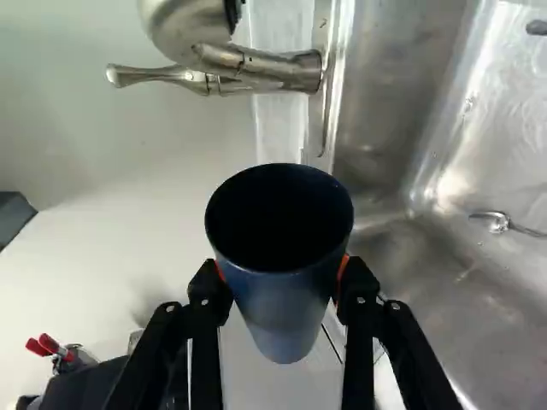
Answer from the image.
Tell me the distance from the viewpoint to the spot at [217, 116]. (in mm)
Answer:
Roughly 387 mm.
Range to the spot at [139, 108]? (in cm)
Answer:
Roughly 34.0 cm.
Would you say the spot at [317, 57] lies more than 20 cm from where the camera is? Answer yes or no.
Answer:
Yes.
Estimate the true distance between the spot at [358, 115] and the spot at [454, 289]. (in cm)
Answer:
Roughly 27.2 cm.
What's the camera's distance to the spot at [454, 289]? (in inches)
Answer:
Roughly 10.5 in.
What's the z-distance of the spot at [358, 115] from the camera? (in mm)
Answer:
Roughly 294 mm.
